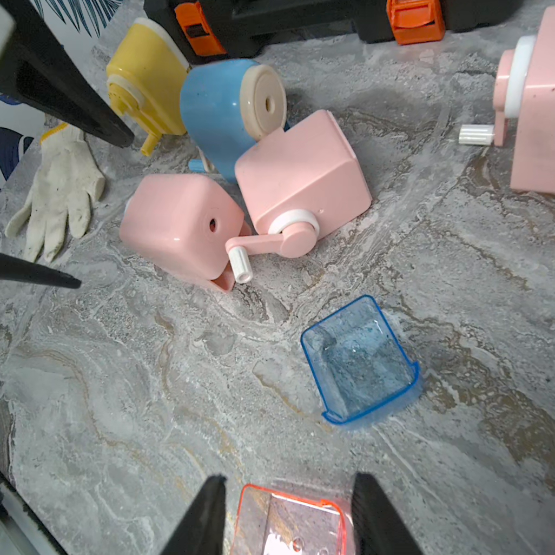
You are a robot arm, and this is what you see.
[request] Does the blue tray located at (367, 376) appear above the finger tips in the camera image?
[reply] yes
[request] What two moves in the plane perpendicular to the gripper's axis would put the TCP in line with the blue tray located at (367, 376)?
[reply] right by 44 millimetres / down by 55 millimetres
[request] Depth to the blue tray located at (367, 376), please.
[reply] 221 millimetres
